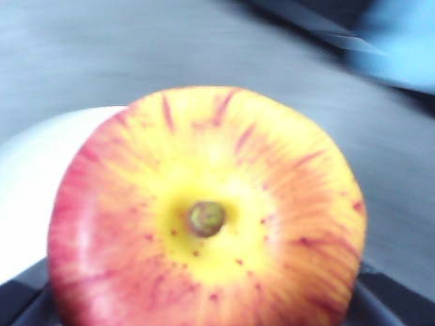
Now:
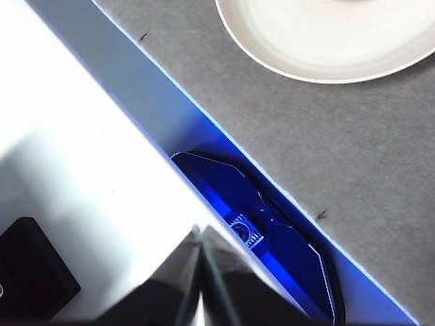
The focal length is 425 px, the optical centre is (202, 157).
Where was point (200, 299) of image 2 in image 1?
on the gripper
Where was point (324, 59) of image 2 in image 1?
out of view
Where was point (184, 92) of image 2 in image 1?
out of view
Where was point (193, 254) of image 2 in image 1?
on the gripper
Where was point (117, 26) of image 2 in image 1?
out of view
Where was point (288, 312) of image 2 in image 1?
on the gripper
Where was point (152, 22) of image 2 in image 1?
out of view
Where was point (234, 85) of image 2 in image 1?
out of view
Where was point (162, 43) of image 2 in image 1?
out of view
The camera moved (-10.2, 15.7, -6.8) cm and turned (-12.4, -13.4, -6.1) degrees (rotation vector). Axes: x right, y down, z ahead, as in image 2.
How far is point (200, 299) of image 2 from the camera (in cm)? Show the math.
Same point in image 1: it moves with the camera, so can't triangulate
Depth ≈ 11.8 cm
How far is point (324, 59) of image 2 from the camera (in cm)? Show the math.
Same point in image 1: out of view, so can't triangulate
Depth ≈ 32.4 cm
